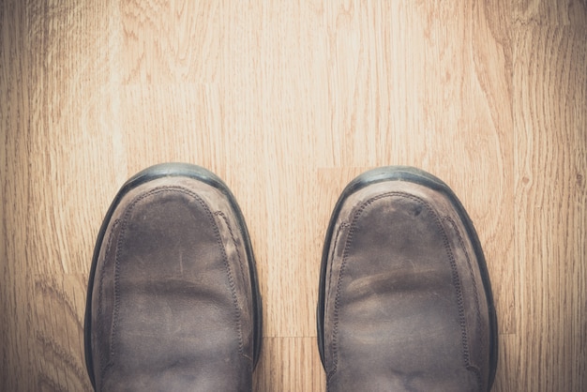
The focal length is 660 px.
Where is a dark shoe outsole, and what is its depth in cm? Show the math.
Location: (241, 221)
Endpoints: (93, 384), (215, 174)
Apparent size = sqrt((215 - 93)**2 + (384 - 174)**2) = 243 px
Actual size ~ 15.2 cm
Depth = focal length * actual size / apparent size = 660 * 15.2 / 243 = 41.3 cm
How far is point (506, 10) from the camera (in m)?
0.421
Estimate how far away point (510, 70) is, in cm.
42.3
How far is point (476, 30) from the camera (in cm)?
42.1
